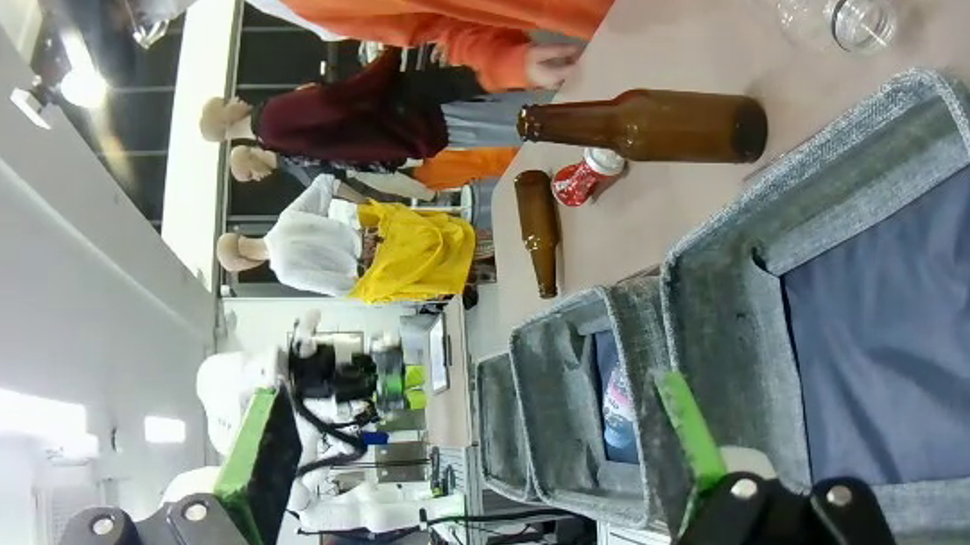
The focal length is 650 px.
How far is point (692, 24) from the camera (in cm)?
55.1
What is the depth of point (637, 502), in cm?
56.4
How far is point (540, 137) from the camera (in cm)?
44.1
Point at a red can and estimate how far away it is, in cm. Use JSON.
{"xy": [576, 181], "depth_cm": 76.7}
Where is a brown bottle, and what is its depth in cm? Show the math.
Location: (648, 126)
Endpoints: (641, 160), (643, 90)
Apparent span = √((643 - 641)² + (160 - 90)²) = 70 px
Real span ≈ 5.1 cm
Depth = focal length × real span / apparent span = 650 × 5.1 / 70 = 47.4 cm
